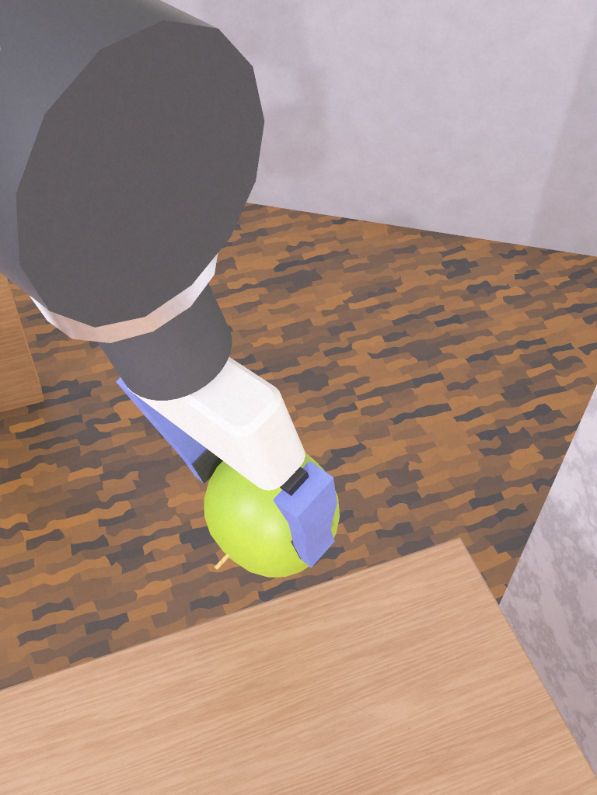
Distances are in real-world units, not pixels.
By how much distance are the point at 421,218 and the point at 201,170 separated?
81.41 inches

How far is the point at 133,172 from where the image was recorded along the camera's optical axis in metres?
0.244

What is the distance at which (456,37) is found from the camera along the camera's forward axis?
188.1cm

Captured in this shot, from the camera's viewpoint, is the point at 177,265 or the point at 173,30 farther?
the point at 177,265

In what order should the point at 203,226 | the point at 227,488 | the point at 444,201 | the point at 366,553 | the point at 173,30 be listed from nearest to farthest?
the point at 173,30 < the point at 203,226 < the point at 227,488 < the point at 366,553 < the point at 444,201

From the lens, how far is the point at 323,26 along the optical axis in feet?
6.323

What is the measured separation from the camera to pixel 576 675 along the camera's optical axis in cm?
115.8

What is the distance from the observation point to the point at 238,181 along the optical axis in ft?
0.927

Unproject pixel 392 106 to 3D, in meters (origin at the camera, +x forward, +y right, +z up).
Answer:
(2.038, 0.225, 0.695)

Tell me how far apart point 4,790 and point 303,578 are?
1.137 metres

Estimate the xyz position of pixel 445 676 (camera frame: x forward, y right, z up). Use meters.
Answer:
(0.543, 0.094, -0.178)

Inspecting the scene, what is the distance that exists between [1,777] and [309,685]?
189 millimetres

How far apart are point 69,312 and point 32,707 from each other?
358 millimetres

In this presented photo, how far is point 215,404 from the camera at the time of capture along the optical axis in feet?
1.164

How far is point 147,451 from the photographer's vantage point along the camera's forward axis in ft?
5.877

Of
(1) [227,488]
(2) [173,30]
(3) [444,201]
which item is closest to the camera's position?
(2) [173,30]

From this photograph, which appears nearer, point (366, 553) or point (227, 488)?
point (227, 488)

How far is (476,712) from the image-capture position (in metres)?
0.529

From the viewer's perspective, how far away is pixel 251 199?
2.336 meters

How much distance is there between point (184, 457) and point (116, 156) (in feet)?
0.894

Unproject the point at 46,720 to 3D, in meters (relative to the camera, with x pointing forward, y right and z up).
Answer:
(0.519, -0.153, -0.197)

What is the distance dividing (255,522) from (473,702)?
7.69 inches
